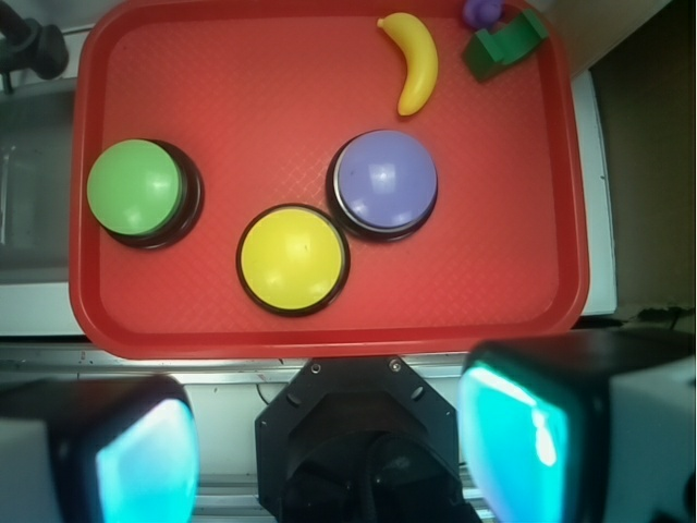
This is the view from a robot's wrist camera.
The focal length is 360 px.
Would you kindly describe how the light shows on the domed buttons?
As bright, glossy reflections
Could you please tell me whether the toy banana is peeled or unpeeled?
Unpeeled
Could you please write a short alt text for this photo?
A robot gripper's view of a red tray holding domed buttons, a toy banana and other small objects.
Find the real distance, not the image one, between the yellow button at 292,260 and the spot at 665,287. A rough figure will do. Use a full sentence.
The Euclidean distance from the yellow button at 292,260 to the spot at 665,287 measures 11 inches.
